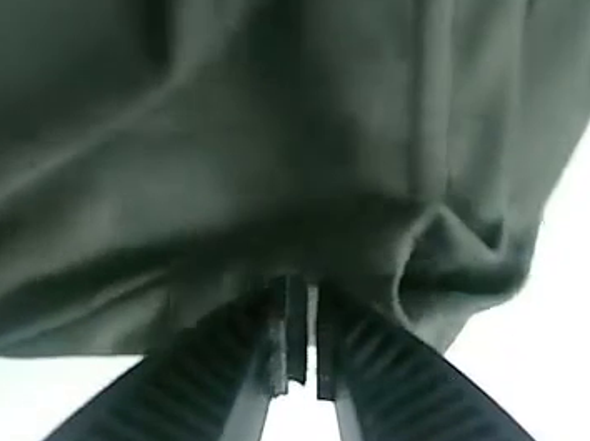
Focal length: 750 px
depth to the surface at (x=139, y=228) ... 6.2 inches
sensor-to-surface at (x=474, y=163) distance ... 5.8 inches
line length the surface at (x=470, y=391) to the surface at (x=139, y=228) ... 3.2 inches
